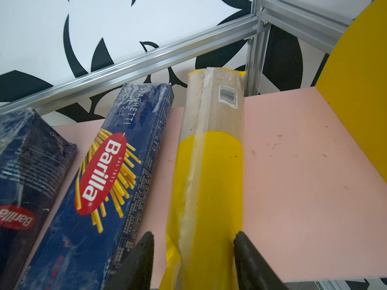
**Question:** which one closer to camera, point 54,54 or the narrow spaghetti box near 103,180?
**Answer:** The narrow spaghetti box near 103,180

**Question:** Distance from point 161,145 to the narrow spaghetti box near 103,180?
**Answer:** 7.8 centimetres

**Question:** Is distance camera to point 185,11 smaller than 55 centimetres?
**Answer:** Yes

